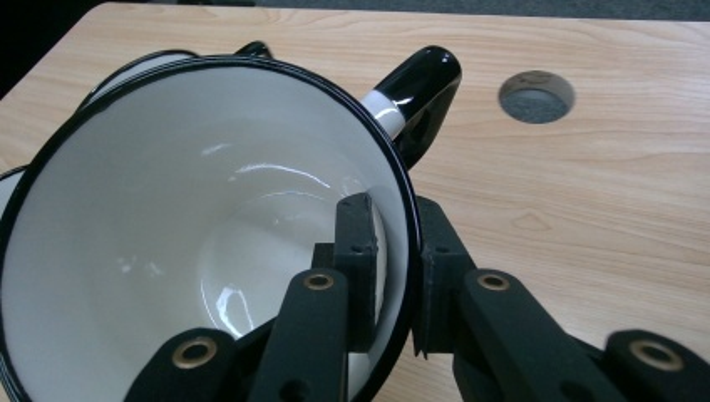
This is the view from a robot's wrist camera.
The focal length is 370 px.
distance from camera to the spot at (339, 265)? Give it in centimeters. 7.4
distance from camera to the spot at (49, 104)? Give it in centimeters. 39.0
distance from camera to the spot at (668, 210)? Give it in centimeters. 19.9
